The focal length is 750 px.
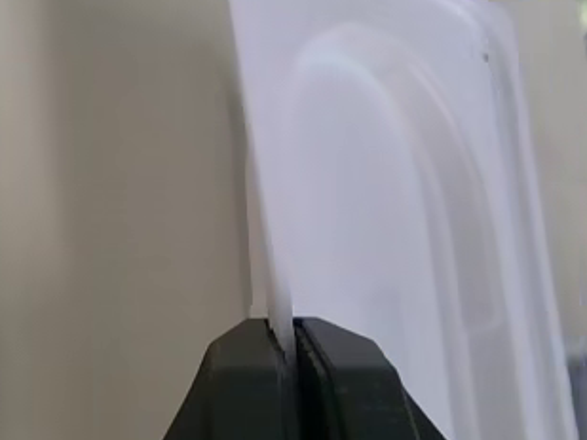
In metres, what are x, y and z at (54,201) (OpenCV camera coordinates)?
(-0.052, -0.004, 0.160)

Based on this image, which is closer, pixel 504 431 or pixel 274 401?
pixel 274 401

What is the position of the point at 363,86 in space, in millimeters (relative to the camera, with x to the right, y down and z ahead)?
(15, -29, 171)

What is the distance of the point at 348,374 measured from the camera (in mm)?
75

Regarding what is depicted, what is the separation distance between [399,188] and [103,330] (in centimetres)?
7.3

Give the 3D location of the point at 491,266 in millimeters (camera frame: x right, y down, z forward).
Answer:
(48, 12, 189)

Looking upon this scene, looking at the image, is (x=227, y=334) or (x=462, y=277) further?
(x=462, y=277)

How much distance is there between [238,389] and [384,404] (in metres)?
0.014

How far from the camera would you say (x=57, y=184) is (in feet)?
0.529

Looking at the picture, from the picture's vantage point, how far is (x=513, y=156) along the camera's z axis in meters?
0.223

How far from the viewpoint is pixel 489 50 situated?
8.27 inches

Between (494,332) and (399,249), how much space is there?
0.117 feet

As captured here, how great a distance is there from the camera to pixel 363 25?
0.171m

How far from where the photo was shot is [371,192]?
0.542ft

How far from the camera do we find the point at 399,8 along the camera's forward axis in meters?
0.181

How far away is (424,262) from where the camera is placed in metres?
0.175

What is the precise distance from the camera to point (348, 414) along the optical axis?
70 millimetres

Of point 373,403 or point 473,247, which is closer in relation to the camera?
point 373,403

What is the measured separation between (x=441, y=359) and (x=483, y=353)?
0.047 feet

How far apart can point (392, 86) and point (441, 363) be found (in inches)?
2.52

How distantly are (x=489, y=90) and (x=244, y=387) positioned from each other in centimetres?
15.0
